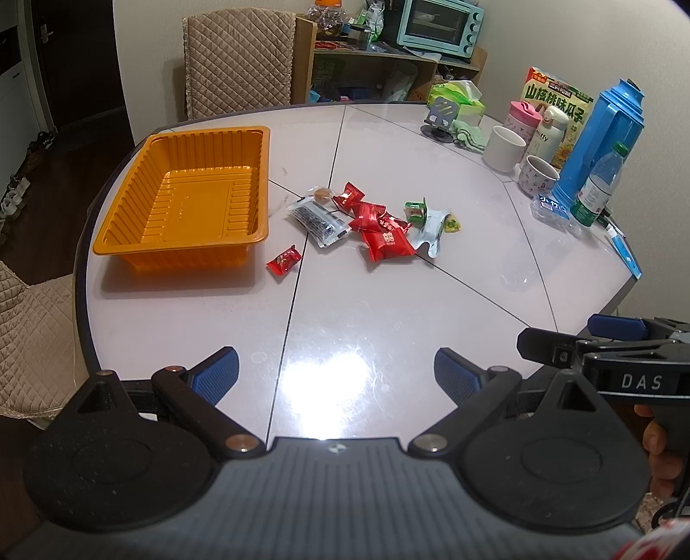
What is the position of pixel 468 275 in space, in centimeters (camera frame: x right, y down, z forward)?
(19.2, 0.4, 43.8)

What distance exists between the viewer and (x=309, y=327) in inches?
14.11

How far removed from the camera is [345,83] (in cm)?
146.2

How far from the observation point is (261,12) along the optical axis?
0.900 m

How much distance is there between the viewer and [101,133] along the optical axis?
1895mm

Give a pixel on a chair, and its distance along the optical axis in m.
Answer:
(239, 56), 1.003 m

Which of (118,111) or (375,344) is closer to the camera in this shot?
(375,344)

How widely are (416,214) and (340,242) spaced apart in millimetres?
132

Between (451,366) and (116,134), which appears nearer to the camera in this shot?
(451,366)

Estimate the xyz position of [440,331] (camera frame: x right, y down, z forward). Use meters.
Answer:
(0.128, 0.072, 0.376)

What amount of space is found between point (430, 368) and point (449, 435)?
0.304 metres

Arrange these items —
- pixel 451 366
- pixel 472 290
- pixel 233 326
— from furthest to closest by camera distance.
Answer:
pixel 472 290, pixel 233 326, pixel 451 366

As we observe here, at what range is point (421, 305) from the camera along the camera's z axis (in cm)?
39.7

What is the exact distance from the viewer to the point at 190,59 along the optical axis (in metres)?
0.919

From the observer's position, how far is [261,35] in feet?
3.185

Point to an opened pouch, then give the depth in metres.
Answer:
(431,228), 0.452 metres

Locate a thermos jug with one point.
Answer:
[602, 142]

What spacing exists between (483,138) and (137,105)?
4.766ft

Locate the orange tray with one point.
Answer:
(130, 241)

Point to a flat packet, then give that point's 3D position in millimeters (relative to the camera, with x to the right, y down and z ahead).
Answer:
(321, 221), at (-19, -69, 430)

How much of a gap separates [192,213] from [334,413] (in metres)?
0.343

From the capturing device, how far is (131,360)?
0.298m

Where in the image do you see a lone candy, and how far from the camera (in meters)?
[283,259], 0.390 meters
